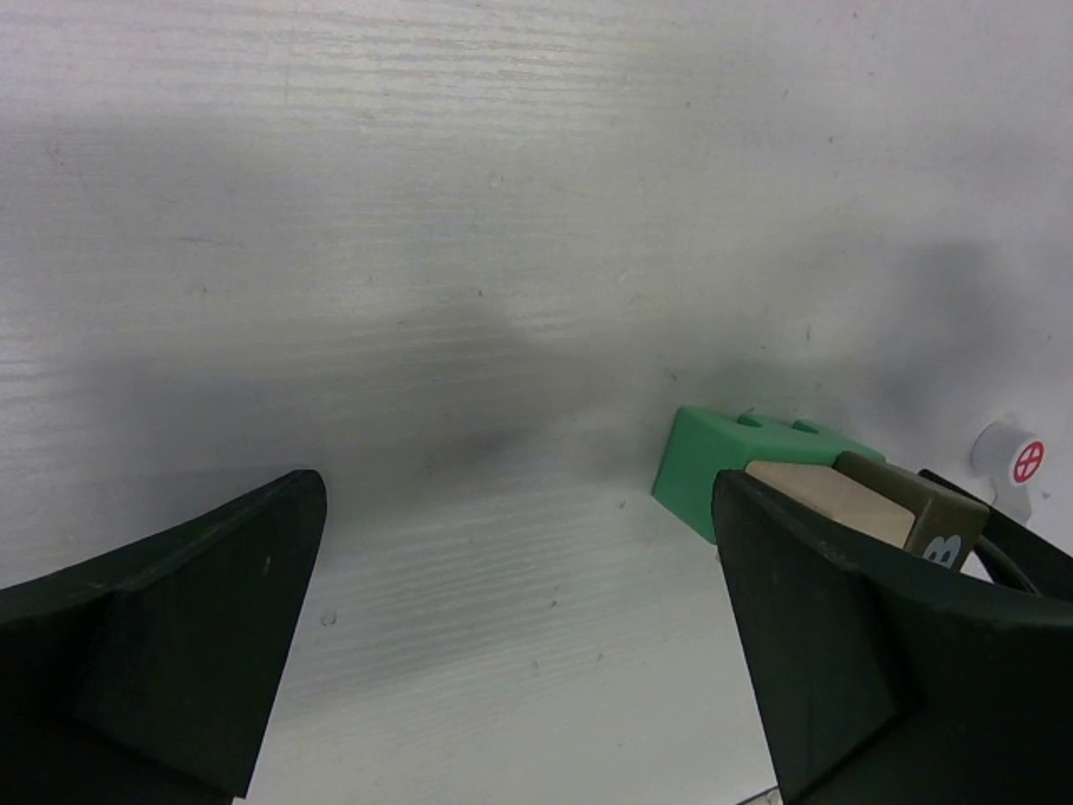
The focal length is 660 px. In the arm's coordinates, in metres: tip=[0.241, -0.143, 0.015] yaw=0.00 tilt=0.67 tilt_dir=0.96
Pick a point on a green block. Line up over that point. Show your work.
Green block: at (710, 443)
Where the gripper would land: (483, 485)
Error right in the picture ~ 0.059 m
Error up in the picture ~ 0.007 m
Picture right, in the arm's axes = (cos(yaw), sin(yaw)) = (cos(0.00), sin(0.00)) = (1.000, 0.000)
Picture up, in the arm's axes = (-sin(yaw), cos(yaw)) = (0.000, 1.000)
Move = error right * picture right + error up * picture up = 0.059 * (1.000, 0.000) + 0.007 * (0.000, 1.000) = (0.059, 0.007) m
Goal = tip + move = (0.241, -0.143) + (0.059, 0.007) = (0.300, -0.136) m
Length of the move = sqrt(0.059**2 + 0.007**2) = 0.059 m
Lined up before moving (within 0.02 m)? 0.059 >= 0.02, so no
